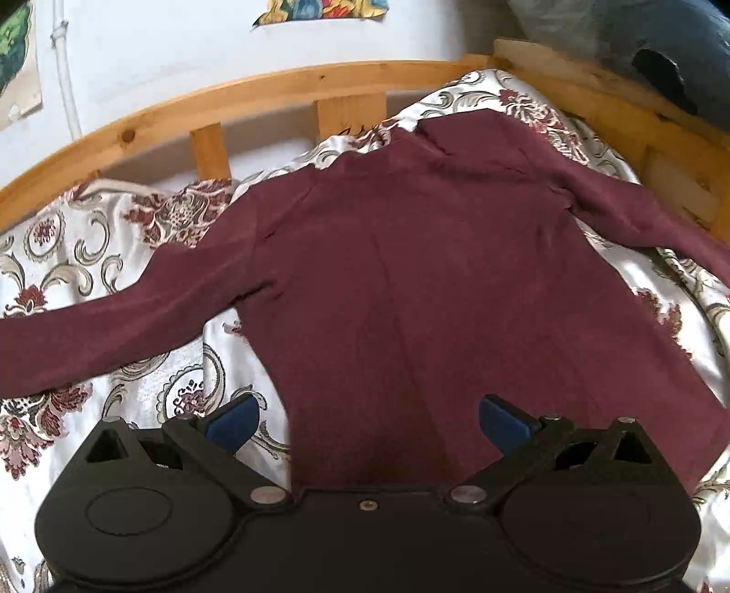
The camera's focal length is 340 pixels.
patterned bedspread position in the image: column 82, row 274
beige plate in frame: N
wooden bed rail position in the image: column 283, row 91
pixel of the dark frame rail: dark frame rail not found
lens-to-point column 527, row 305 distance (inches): 11.1
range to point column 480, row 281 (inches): 11.9
